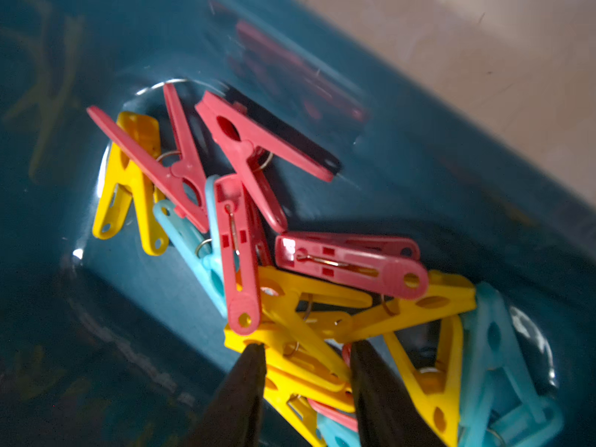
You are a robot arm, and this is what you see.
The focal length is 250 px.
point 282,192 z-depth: 11.0cm
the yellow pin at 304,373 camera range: 10.2cm
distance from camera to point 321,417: 11.4cm
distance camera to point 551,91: 8.7cm
